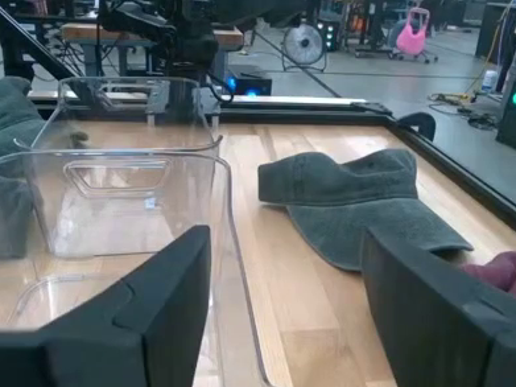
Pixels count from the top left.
If I widen the canvas only on the side where the curved brim located at (400, 217) lies relative to the gripper, do I extend the right or left edge?
A: right B: left
A: right
Is the curved brim located at (400, 217) closer to the image's right edge than to its left edge?
A: yes B: no
A: yes
